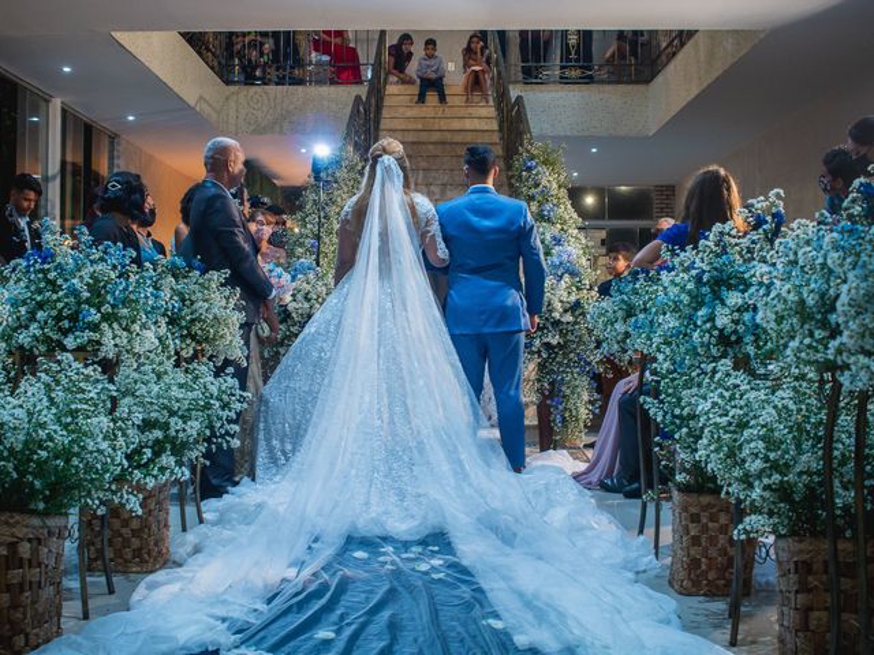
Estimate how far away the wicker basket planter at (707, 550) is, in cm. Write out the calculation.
Opposite edges: (711, 494), (711, 597)
Real span ≈ 34.7 cm
Span in pixels = 597 - 494 = 103 px
Focal length ≈ 1050 px
Depth = focal length · real span / span in pixels = 1050 · 34.7 / 103 = 353.7 cm
